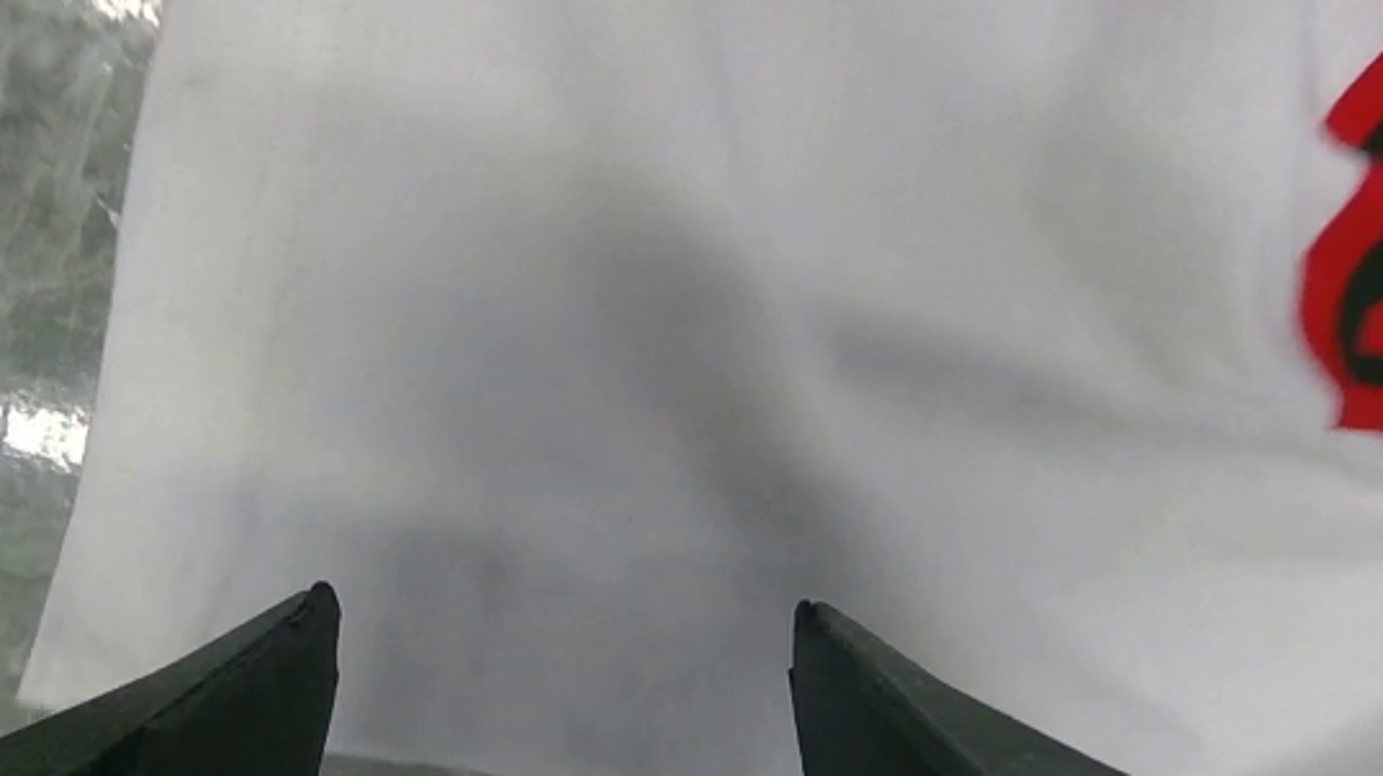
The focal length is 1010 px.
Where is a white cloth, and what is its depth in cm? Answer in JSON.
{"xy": [638, 263], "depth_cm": 17.4}
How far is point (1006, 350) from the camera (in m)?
0.187
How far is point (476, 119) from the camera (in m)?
0.164
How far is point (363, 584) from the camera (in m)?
0.182
